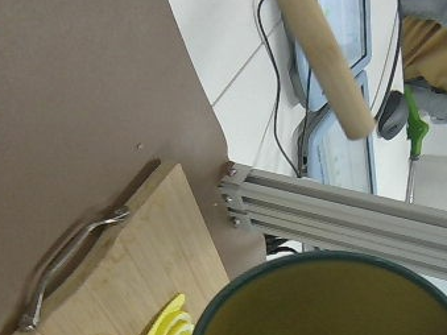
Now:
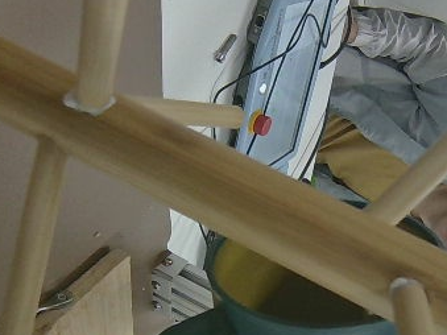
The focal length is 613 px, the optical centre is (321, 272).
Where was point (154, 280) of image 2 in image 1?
[224, 193]
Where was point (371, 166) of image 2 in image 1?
out of view
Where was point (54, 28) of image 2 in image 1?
out of view
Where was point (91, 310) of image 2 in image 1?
[155, 223]
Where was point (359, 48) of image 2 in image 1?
out of view
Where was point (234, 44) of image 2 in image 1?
out of view
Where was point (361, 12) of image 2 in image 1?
out of view
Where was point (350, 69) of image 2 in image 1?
out of view
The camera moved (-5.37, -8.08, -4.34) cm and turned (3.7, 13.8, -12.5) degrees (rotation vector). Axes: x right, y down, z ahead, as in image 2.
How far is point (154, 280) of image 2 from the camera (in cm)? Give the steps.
Same point in image 1: (224, 193)
Lens distortion: small
Corrected for the turn = (224, 193) rotated by (-3.7, -13.8, 12.5) degrees = (83, 192)
Disparity in y = 192 - 280 = -88 px
Pixels from centre = 192 - 272 = -80 px
Depth = (focal length × move down - pixels from centre × move ahead) / disparity = (613 × (-8.08) - (-80) × (-4.34)) / (-88) = (-4953.04 - 347.2) / (-88) = -5300.24 / (-88) = 60.2 cm
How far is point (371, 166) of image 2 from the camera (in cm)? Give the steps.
Same point in image 1: out of view, so can't triangulate
Depth ≈ 162.9 cm
